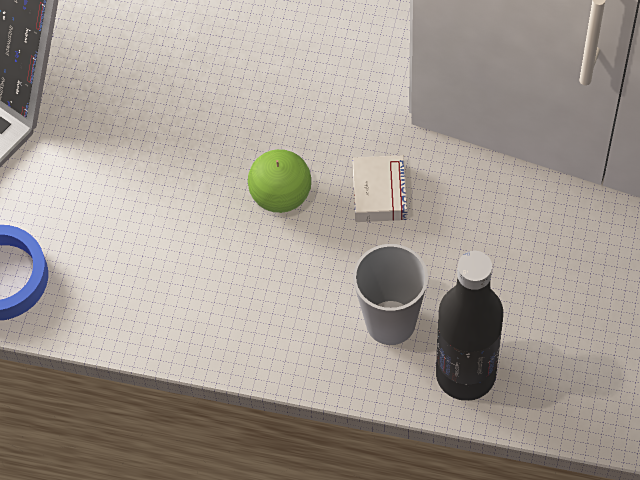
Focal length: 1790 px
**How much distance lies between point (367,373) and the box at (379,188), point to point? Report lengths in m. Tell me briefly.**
Estimated: 0.20 m.

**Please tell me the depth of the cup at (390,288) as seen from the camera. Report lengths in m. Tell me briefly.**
About 1.79 m from the camera.

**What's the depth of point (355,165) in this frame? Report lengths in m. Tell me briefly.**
It's roughly 1.87 m from the lens.

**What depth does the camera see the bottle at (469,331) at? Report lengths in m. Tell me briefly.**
Maybe 1.63 m.

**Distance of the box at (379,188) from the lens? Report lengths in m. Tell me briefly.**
The camera is 1.85 m from the box at (379,188).

